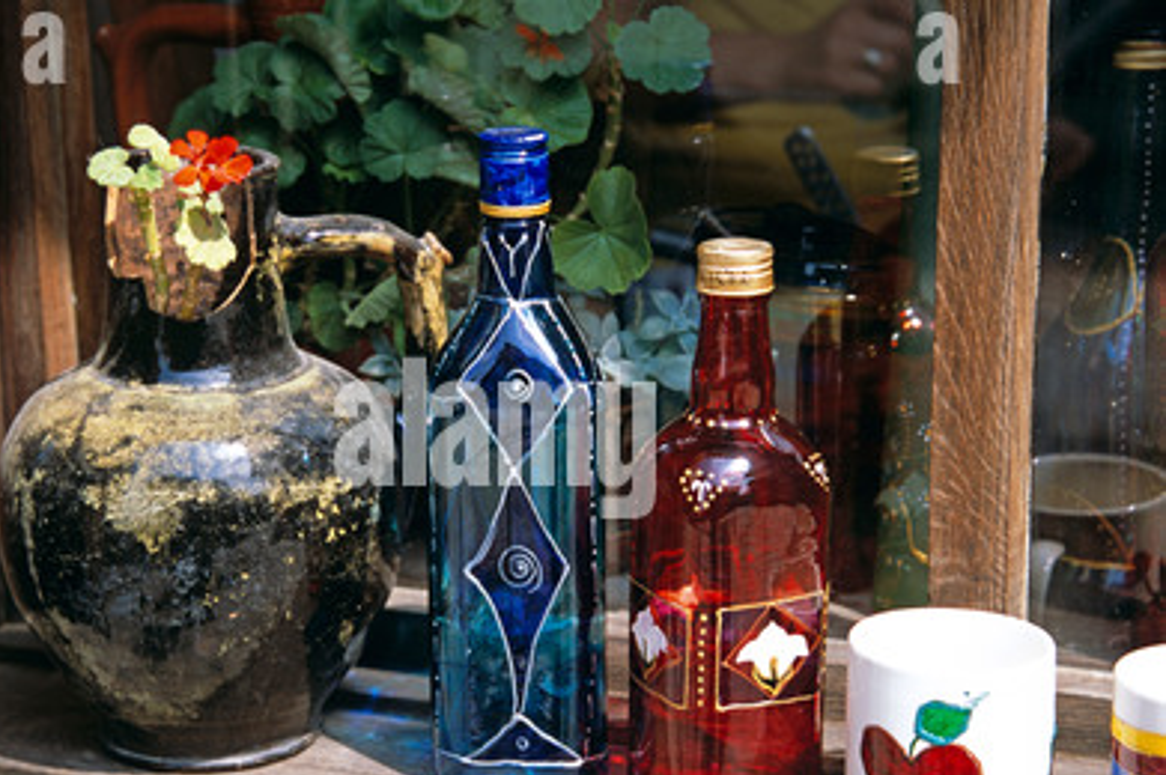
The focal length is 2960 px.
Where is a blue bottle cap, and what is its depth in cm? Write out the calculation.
Position in the image: (514, 174)
Opposite edges: (514, 126), (517, 216)
Apparent size = sqrt((517 - 514)^2 + (216 - 126)^2) = 90 px
Actual size: about 3.3 cm
Distance from the camera = focal length * actual size / apparent size = 2960 * 3.3 / 90 = 108.5 cm
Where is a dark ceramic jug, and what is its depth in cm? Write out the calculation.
Position in the image: (204, 496)
Opposite edges: (162, 764), (257, 156)
Apparent size = sqrt((257 - 162)^2 + (764 - 156)^2) = 615 px
Actual size: about 23.9 cm
Distance from the camera = focal length * actual size / apparent size = 2960 * 23.9 / 615 = 115.0 cm
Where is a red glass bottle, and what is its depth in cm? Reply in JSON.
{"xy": [732, 585], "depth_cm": 109.5}
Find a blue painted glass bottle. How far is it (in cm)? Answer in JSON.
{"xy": [517, 511], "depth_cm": 113.5}
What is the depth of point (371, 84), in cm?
125.0
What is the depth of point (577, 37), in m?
1.216
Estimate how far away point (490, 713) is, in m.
1.159
